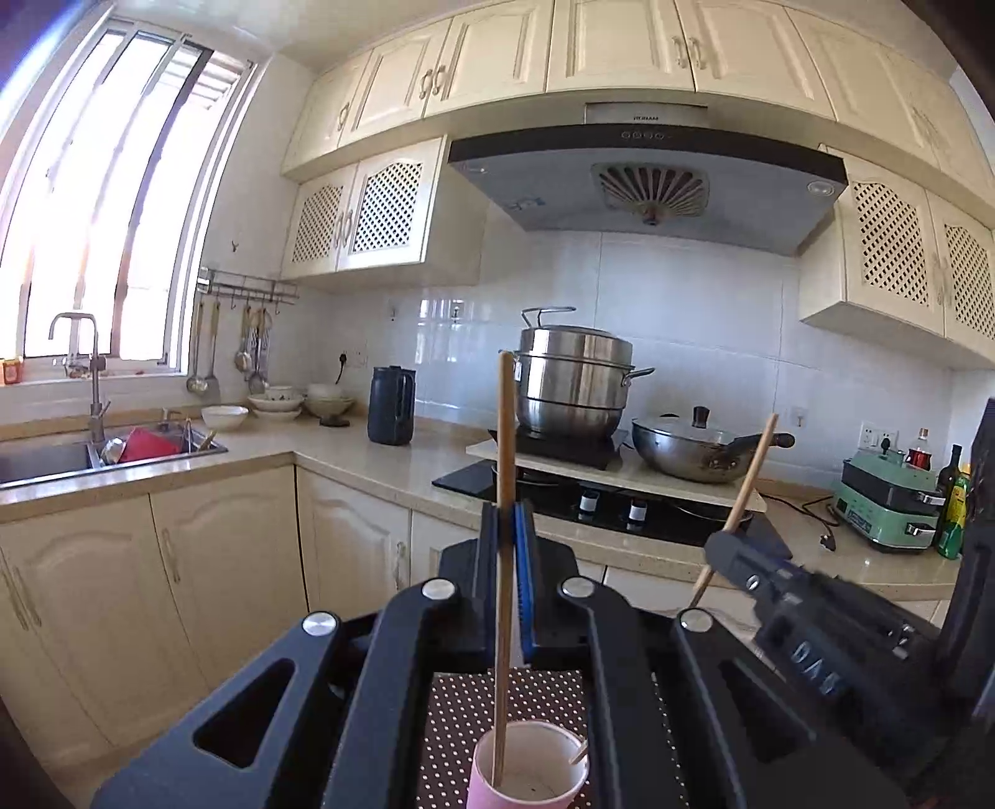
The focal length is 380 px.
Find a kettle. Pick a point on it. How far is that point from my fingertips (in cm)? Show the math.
Where the fingertips would meet: pixel (500, 516), depth ~ 13.1 cm
Kettle: pixel (392, 389), depth ~ 109.8 cm
Forward = object depth - fingertip depth = 109.8 - 13.1 = 96.7 cm
Right of the fingertips ~ -32.2 cm
Down from the fingertips ~ -11.5 cm
Straight-line distance = sqrt(forward**2 + right**2 + down**2) = sqrt(96.7**2 + (-32.2)**2 + (-11.5)**2) = 102.6 cm
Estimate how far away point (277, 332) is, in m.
1.35
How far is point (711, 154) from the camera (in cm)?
52.8
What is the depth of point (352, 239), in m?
1.13
